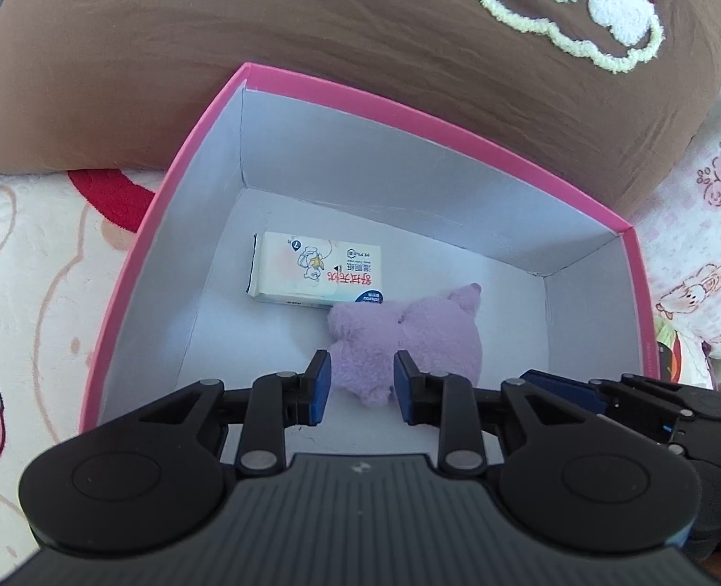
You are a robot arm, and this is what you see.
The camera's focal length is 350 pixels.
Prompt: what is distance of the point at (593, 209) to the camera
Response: 7.7 in

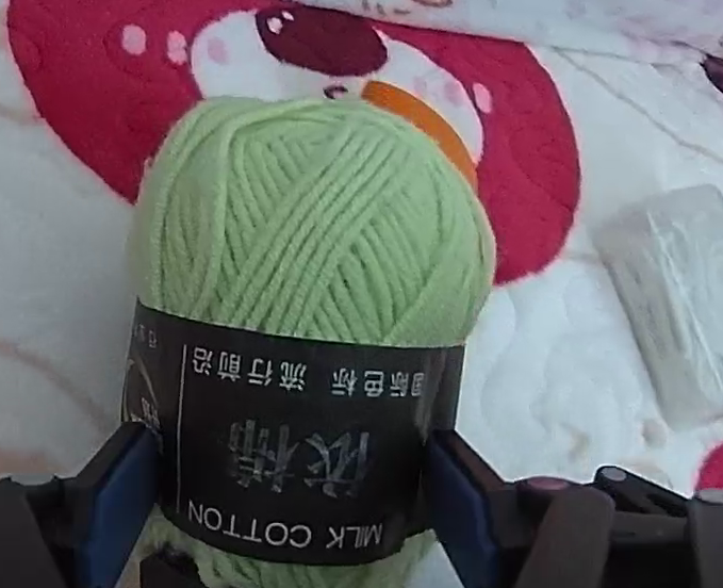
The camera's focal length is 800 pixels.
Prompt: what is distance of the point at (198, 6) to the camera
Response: 10.1 in

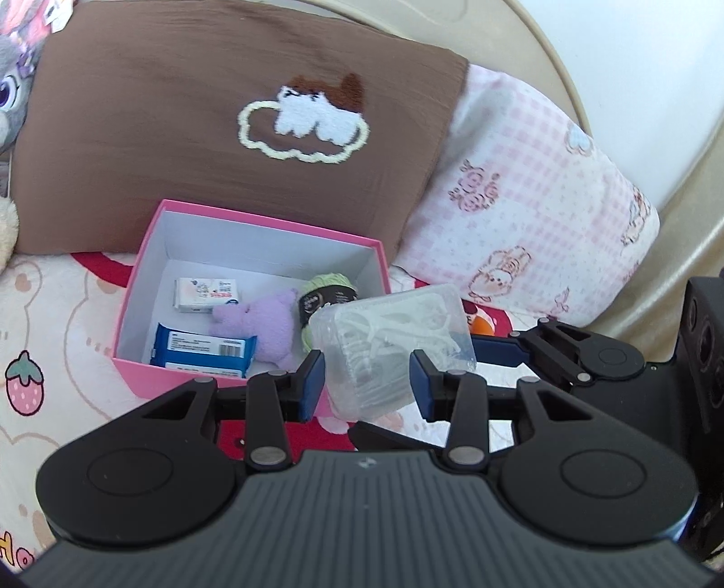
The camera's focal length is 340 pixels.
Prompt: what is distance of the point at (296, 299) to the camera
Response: 16.5 in

